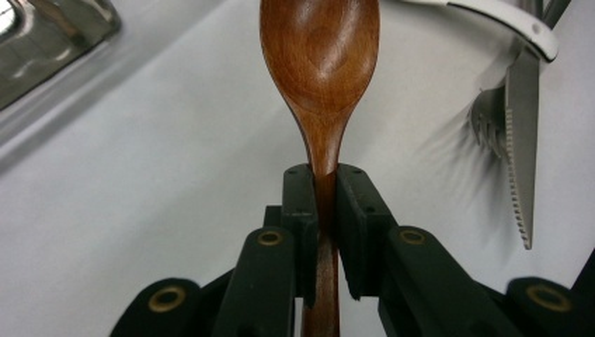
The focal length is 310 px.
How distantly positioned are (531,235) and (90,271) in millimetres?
201

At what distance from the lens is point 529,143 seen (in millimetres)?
155

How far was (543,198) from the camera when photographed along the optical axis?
0.542 ft

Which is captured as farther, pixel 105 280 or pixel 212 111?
pixel 212 111

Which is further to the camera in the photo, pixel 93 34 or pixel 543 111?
pixel 543 111

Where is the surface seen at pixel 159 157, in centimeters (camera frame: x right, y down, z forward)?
(-6.7, -0.5, 14.7)

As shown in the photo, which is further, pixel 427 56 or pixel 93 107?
pixel 427 56

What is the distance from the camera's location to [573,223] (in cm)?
16.4

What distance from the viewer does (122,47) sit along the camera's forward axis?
15.8 centimetres

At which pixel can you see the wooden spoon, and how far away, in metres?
(320,63), 0.082 metres

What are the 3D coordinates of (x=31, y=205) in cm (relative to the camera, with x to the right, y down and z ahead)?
(-11.9, 1.6, 13.5)

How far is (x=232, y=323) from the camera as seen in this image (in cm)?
4.7

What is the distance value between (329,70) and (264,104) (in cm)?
8.1

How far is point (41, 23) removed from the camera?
125mm

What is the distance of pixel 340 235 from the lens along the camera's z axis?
8.6 centimetres

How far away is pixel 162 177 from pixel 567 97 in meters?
0.235

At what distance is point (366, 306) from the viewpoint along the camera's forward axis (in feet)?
0.463

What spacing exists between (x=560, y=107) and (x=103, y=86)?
10.08 inches
